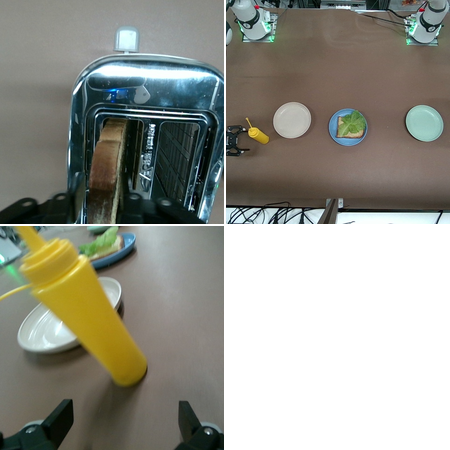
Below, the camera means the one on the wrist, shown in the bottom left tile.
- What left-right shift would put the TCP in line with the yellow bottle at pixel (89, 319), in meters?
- left: 0.029 meters
